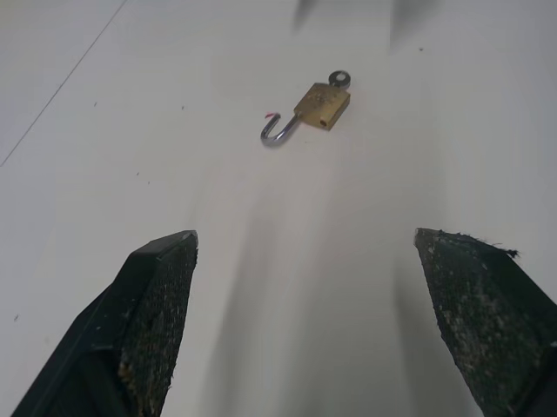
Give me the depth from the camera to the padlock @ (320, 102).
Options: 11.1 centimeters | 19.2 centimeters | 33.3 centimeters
19.2 centimeters
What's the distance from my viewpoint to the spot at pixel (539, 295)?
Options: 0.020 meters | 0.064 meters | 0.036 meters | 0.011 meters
0.064 meters
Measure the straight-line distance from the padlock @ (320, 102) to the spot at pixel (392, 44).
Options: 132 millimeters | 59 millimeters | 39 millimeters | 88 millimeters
59 millimeters
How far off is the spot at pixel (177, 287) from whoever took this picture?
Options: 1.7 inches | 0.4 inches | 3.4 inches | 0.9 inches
3.4 inches
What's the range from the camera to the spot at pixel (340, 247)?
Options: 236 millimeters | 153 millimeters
153 millimeters
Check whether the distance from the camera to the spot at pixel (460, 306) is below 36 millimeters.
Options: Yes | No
No
